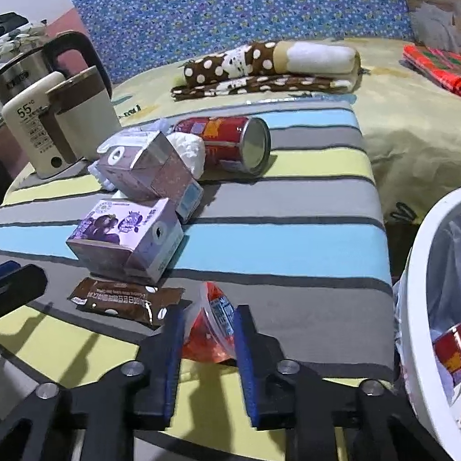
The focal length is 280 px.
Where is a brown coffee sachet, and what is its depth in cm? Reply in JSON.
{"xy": [125, 301], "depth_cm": 17.1}
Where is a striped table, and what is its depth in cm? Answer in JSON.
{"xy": [304, 225], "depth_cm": 18.4}
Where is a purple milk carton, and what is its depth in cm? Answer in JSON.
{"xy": [125, 239], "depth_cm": 17.1}
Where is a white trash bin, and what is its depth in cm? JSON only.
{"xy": [419, 289], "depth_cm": 11.7}
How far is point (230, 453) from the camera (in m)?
0.101
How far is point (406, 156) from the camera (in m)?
0.375
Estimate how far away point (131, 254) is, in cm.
16.6
